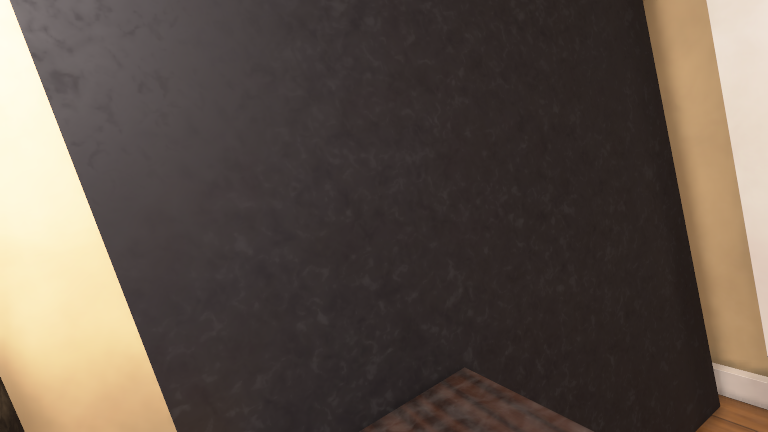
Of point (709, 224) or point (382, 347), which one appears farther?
point (709, 224)

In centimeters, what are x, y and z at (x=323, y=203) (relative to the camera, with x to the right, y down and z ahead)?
(-13.4, -2.8, 93.2)

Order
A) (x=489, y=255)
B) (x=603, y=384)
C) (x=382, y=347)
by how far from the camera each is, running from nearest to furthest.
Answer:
(x=382, y=347), (x=489, y=255), (x=603, y=384)

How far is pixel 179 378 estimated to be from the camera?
79.9cm

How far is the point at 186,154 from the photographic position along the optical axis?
807mm

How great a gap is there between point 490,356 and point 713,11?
3.949 ft

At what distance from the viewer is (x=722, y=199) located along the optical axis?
1585 millimetres

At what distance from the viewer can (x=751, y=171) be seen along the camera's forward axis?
1283 mm

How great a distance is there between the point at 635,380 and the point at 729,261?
64.7 cm

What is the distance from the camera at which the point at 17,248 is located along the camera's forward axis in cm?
90.9

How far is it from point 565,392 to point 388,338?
2.145ft

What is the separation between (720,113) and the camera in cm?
150.7

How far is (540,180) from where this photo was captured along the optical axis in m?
1.24

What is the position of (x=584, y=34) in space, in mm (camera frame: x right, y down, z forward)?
(634, -574, 1330)

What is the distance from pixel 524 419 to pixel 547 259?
0.53m

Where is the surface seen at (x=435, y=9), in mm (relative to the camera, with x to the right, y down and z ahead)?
(131, -527, 1072)

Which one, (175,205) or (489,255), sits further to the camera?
(489,255)

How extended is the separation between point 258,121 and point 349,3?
0.36 metres

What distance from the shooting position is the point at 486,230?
114.2cm

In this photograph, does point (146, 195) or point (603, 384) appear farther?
point (603, 384)

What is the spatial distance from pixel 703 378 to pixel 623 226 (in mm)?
766

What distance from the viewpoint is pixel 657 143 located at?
4.932 feet

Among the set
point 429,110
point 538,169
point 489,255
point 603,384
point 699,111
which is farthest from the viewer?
point 699,111
